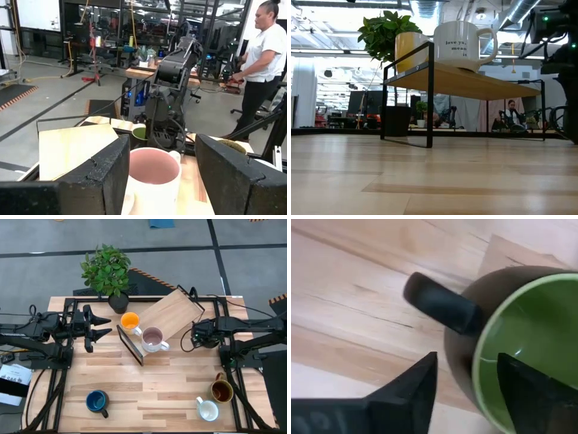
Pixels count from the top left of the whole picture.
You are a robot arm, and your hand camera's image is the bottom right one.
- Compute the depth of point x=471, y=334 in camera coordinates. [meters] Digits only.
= 0.091
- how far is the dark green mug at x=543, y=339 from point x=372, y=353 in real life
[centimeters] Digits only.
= 15.4
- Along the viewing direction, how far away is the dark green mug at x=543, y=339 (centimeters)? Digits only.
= 15.6
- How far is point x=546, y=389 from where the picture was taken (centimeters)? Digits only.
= 6.0
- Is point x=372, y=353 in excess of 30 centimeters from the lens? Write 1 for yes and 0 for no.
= 0
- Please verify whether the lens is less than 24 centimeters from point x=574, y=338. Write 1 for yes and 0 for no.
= 1
